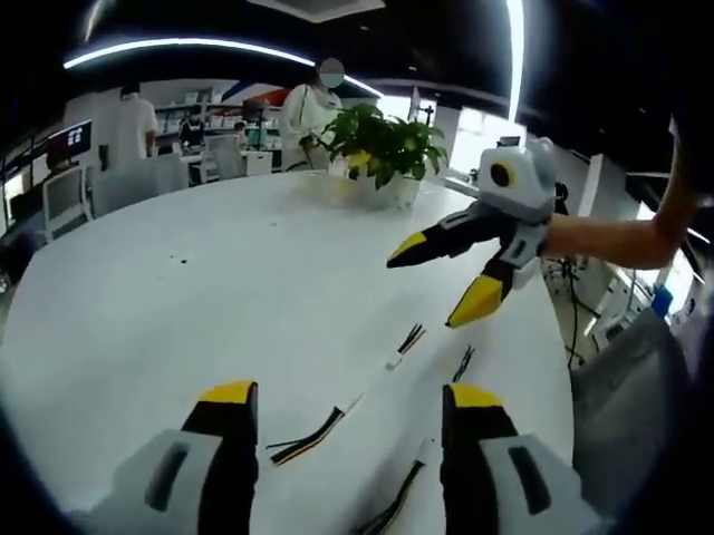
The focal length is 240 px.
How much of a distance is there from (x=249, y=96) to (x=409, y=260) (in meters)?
5.804

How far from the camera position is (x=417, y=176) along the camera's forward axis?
0.643 m

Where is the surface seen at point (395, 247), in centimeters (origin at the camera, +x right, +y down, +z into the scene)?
(8.0, -5.5, 46.2)

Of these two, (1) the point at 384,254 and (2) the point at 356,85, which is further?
(2) the point at 356,85

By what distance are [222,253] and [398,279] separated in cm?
29.1

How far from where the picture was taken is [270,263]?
34.2cm

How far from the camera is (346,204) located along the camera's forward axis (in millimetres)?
677

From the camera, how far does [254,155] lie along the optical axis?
2530 mm

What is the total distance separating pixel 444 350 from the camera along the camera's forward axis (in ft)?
0.799

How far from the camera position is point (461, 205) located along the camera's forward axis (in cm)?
108.9

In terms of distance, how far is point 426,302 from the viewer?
319 millimetres

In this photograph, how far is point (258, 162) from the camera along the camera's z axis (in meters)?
2.598

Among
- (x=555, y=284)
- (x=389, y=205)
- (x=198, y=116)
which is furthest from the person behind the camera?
(x=198, y=116)

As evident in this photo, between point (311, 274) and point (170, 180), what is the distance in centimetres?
102.5

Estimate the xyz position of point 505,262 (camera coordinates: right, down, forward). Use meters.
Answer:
(0.128, -0.011, 0.170)

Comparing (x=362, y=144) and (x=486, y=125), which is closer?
(x=362, y=144)

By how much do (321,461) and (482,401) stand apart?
0.121 m
